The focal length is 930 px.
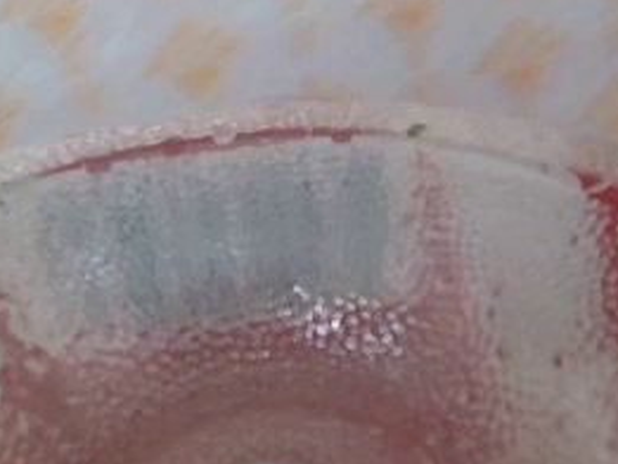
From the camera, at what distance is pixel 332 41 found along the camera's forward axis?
1.986 feet

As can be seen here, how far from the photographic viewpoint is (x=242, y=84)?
0.610 m

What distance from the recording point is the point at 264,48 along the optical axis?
0.600 m

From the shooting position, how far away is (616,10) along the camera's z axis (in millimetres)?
625
